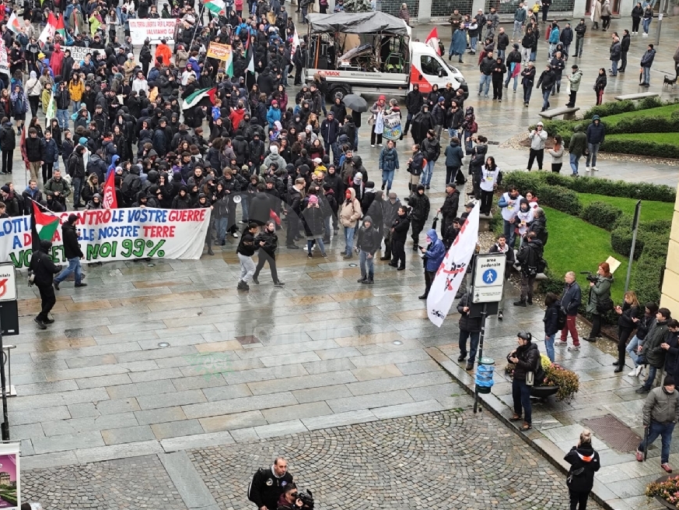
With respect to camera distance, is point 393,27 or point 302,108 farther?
point 393,27

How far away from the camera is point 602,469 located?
16647 millimetres

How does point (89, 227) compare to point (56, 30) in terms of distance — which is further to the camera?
point (56, 30)

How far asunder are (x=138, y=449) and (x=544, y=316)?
744 centimetres

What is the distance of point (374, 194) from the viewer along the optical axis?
24.8m

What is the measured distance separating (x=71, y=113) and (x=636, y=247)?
18.1 m

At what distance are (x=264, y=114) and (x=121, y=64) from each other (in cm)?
773

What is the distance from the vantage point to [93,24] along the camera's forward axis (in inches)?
1748

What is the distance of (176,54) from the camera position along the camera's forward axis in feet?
136

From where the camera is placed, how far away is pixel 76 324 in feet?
68.6

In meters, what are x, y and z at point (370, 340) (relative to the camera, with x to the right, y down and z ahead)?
(0.54, 1.47, 20.74)

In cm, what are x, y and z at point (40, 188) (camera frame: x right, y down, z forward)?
(-721, -160, 2889)

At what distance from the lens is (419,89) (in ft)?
118

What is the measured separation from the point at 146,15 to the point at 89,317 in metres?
34.7

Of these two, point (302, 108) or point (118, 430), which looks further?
point (302, 108)

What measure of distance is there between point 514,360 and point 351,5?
2871cm

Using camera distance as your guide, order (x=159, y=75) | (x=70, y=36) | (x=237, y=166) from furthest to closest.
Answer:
1. (x=70, y=36)
2. (x=159, y=75)
3. (x=237, y=166)

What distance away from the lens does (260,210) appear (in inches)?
970

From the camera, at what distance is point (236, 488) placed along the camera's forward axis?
52.1 feet

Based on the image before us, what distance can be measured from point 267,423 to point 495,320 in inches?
229

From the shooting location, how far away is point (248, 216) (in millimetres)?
24728

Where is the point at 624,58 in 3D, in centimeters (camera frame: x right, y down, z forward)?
(1044, -719, 4479)

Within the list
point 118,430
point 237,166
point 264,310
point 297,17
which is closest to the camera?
point 118,430
